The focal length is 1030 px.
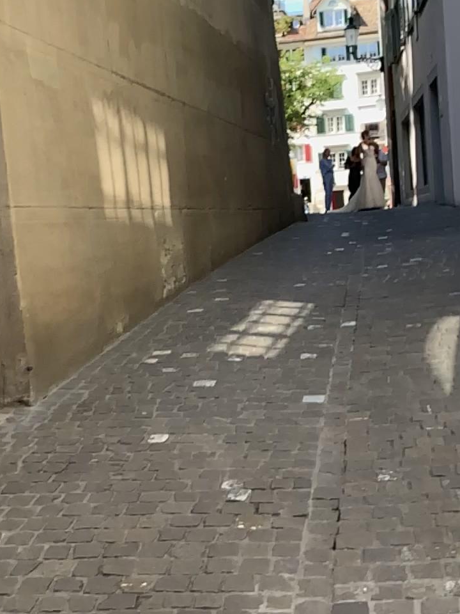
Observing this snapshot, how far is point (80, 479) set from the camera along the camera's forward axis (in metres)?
3.94

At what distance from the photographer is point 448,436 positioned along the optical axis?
409cm

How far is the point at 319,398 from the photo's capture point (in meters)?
4.80

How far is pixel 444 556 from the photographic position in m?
3.05

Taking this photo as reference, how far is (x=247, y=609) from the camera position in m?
2.86

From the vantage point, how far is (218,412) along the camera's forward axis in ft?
15.4

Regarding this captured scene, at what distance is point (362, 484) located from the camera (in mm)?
3694

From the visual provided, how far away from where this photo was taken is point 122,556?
3.25 metres
